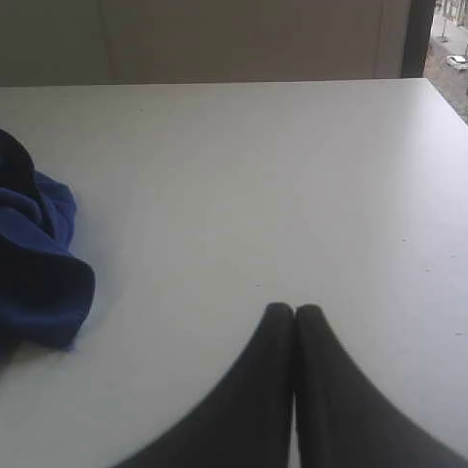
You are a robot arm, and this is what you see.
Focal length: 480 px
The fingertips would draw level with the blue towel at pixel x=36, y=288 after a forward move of 19 cm.
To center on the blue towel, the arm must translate left.
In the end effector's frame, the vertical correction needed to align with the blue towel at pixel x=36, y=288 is 9 cm down.
